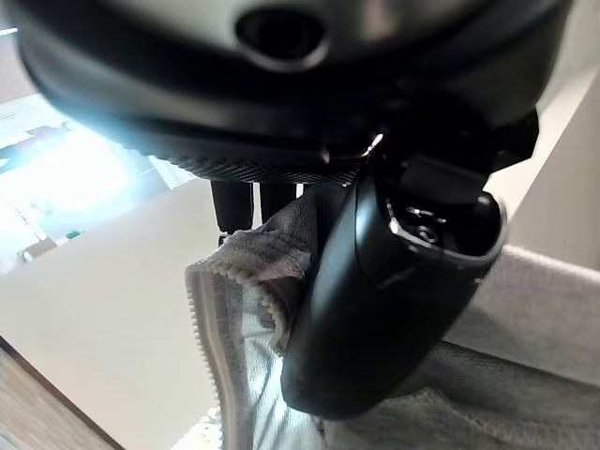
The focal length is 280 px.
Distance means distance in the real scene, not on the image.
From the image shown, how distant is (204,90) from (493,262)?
2.51 inches

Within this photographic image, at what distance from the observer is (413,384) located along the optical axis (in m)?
0.081

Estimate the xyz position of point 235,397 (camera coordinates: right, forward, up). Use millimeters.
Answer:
(-27, 99, -55)

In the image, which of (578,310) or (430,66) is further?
(578,310)

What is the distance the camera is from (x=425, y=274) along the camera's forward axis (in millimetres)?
55

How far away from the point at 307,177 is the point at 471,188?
0.127 feet

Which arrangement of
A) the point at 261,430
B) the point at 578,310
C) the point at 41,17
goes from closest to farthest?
the point at 41,17 → the point at 578,310 → the point at 261,430

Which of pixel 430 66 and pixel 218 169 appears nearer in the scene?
pixel 430 66

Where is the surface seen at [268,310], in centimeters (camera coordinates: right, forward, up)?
(-1.3, 8.6, -2.2)

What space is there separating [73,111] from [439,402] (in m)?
0.114

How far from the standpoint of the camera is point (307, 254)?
0.084m

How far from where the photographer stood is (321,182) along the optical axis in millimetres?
80

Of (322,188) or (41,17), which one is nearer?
(41,17)

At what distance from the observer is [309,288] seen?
0.077 metres

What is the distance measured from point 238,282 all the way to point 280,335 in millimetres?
20

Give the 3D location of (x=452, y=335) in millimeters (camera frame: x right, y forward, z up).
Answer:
(37, 77, -26)

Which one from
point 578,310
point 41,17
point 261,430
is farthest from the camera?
point 261,430

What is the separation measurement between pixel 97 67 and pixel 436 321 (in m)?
0.082

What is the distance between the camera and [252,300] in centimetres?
8.9

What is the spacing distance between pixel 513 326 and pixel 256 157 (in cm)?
7.7

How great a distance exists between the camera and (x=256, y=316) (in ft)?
0.300

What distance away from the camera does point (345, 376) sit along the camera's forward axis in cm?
7.2

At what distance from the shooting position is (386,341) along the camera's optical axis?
0.065 meters
